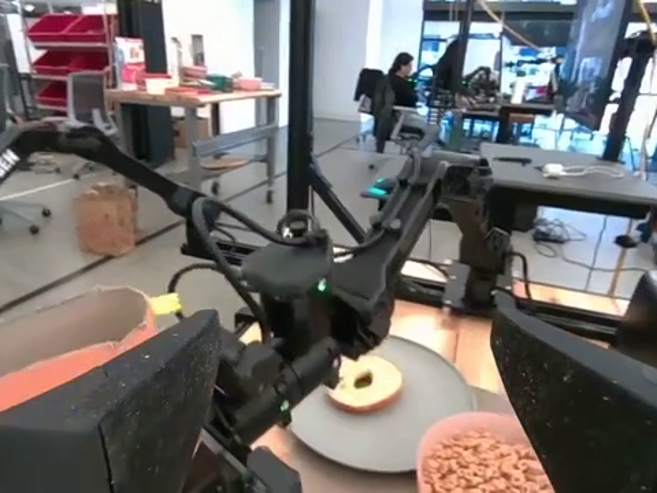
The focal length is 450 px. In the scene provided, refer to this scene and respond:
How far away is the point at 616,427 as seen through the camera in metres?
0.070

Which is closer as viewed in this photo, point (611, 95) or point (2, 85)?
point (611, 95)

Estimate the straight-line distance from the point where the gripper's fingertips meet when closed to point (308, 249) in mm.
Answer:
247

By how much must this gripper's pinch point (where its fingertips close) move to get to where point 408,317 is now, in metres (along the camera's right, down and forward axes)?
(0.136, 0.108, 0.695)

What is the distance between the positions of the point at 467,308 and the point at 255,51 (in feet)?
14.800

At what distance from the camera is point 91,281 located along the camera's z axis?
2499mm

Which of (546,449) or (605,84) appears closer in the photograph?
(546,449)

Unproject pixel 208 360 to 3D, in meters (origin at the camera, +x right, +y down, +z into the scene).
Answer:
(-0.026, 0.025, 0.097)

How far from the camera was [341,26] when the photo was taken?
15.388 ft

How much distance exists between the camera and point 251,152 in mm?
3633

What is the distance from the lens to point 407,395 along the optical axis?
0.608 m

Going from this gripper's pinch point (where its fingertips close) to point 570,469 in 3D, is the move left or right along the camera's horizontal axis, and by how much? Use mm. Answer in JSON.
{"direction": "right", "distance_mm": 36}

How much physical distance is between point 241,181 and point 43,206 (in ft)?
5.226

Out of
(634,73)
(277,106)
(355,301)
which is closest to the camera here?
(355,301)

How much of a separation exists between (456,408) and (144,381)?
1.936ft

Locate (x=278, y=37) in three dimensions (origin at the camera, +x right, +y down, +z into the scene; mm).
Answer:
(-518, -2150, 4566)

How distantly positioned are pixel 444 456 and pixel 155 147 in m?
3.360

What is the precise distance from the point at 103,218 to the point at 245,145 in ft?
3.908

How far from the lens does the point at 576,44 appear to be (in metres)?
1.345

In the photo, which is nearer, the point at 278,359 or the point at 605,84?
the point at 278,359

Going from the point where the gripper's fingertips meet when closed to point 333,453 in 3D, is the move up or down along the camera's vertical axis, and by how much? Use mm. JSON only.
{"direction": "down", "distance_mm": 220}

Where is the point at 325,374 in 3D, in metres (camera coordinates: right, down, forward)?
(-0.003, 0.105, 0.365)

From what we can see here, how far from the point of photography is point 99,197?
8.890 ft

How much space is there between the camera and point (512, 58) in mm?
3784

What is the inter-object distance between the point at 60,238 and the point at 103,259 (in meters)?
0.510

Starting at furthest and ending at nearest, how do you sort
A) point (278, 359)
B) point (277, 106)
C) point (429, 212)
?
point (277, 106) > point (429, 212) > point (278, 359)

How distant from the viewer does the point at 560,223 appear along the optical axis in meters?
3.557
